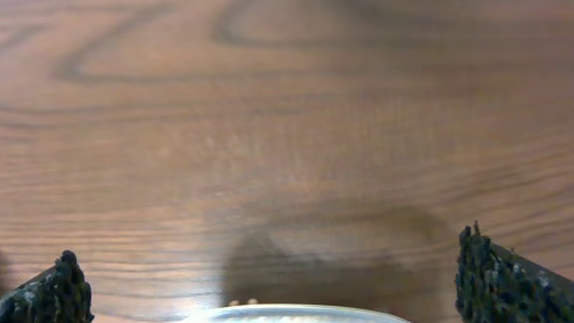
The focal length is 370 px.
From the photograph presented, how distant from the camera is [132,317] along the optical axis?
0.904 ft

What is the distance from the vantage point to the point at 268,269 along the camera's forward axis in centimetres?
26.4

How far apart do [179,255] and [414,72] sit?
212 millimetres

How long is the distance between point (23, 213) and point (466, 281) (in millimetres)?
331

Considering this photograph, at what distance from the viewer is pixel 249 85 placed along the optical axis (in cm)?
27.4

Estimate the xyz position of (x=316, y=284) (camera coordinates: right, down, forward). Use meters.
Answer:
(0.020, 0.084, 0.258)

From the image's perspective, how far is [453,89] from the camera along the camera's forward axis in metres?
0.254

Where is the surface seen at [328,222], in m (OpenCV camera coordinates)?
(0.028, 0.042, 0.260)

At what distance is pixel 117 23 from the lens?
293 millimetres

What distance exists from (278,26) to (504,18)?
0.152 m

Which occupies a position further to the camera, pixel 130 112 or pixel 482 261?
pixel 130 112

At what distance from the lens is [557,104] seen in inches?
9.65

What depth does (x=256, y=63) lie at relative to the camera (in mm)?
274

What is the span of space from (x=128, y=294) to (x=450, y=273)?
0.229 m

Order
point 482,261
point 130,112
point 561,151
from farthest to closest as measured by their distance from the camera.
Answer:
point 130,112, point 561,151, point 482,261

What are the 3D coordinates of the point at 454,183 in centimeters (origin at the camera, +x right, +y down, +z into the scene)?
(10.8, 1.4, 25.0)

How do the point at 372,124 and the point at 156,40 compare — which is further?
the point at 156,40

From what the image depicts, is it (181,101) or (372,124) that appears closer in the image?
(372,124)

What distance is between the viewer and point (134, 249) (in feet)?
0.915

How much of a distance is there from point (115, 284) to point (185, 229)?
2.82 inches

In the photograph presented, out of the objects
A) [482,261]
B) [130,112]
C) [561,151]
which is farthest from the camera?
[130,112]

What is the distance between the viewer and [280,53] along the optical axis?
0.893 feet

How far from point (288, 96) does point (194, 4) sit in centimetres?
10.8
